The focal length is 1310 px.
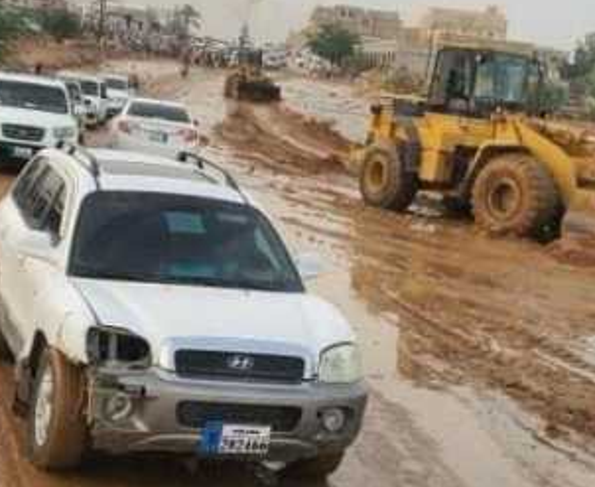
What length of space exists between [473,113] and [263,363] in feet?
51.4

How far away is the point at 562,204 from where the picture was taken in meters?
20.1

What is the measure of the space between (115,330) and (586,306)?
9226 mm

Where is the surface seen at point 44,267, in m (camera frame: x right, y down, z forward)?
(-1.48, 0.14, 7.68)

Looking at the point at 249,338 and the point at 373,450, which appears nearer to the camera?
the point at 249,338

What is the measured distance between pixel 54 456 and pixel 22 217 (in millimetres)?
2586

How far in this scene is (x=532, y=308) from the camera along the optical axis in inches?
566

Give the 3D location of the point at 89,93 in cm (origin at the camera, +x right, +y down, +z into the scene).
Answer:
(-630, -454, 3954)

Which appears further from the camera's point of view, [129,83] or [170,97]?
[170,97]

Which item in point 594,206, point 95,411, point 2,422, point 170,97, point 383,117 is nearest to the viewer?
point 95,411

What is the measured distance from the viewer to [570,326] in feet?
44.5

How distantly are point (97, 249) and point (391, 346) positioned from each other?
472 cm

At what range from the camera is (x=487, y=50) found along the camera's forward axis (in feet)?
70.5

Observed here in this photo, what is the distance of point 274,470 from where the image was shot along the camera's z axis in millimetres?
7574

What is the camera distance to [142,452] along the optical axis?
6.98m

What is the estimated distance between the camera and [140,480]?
23.4 ft

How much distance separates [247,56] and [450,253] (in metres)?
58.1

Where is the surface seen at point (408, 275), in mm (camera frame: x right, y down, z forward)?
(1368, 384, 16105)

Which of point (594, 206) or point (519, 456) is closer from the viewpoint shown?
point (519, 456)

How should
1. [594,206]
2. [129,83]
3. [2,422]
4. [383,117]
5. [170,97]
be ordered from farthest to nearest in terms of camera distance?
1. [170,97]
2. [129,83]
3. [383,117]
4. [594,206]
5. [2,422]

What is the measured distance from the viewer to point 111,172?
8.37 metres

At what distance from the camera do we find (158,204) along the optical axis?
7.96 m

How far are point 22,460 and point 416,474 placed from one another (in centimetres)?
231
